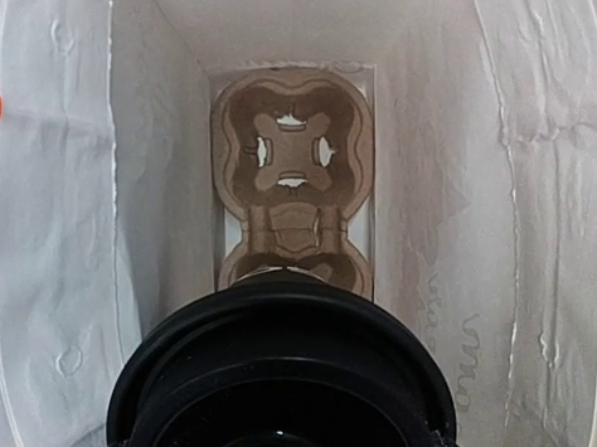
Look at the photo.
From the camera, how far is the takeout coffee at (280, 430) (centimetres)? 7.9 centimetres
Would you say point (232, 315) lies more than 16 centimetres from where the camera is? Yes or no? no
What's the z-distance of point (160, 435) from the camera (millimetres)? 77 millimetres
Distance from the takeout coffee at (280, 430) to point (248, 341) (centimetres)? 1.9 centimetres
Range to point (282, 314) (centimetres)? 9.1 centimetres
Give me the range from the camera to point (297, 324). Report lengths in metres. 0.089 metres
